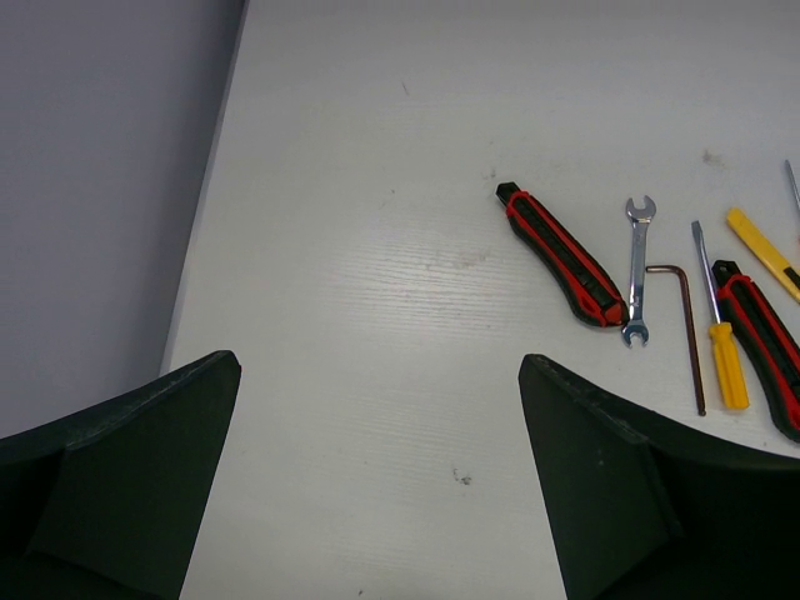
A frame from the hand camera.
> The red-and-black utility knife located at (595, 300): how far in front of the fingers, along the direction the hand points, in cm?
approximately 17.7 cm
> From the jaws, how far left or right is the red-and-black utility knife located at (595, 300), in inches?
6.6 in right
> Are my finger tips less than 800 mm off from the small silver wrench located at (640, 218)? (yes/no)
yes
